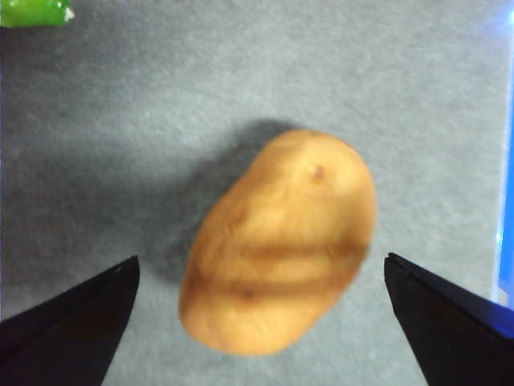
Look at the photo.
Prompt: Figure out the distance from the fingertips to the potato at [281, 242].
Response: 16 mm

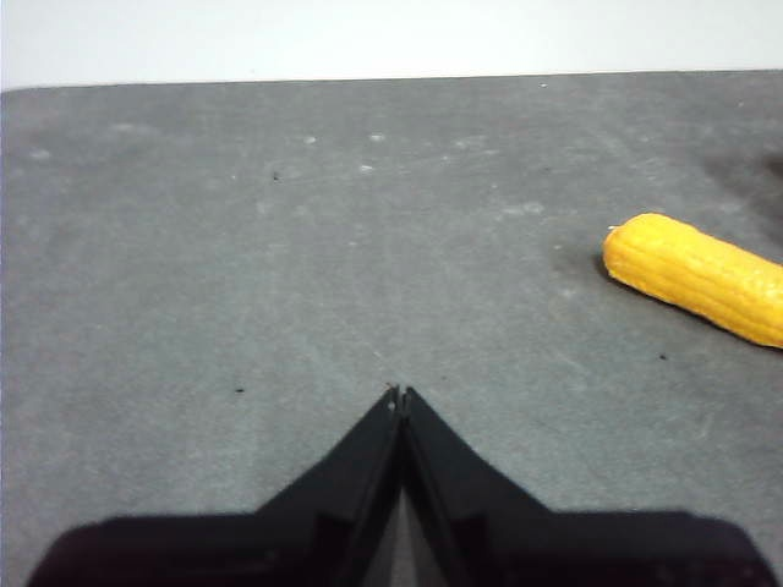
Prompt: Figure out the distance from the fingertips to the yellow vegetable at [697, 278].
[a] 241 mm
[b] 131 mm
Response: a

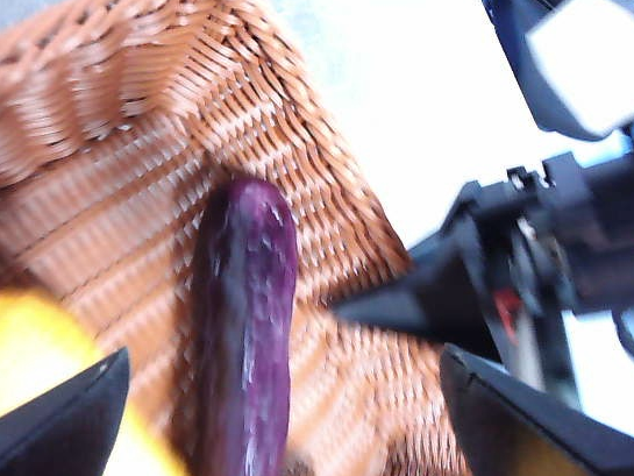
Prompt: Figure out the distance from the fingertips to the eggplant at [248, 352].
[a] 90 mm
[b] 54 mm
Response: a

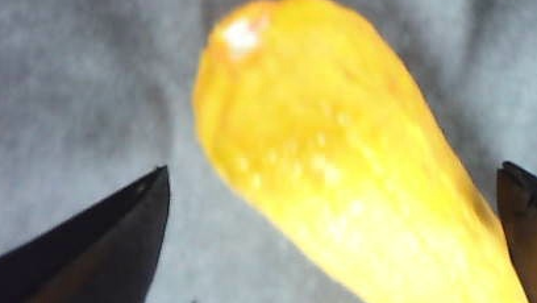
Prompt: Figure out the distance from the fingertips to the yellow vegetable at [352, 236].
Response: 16 mm

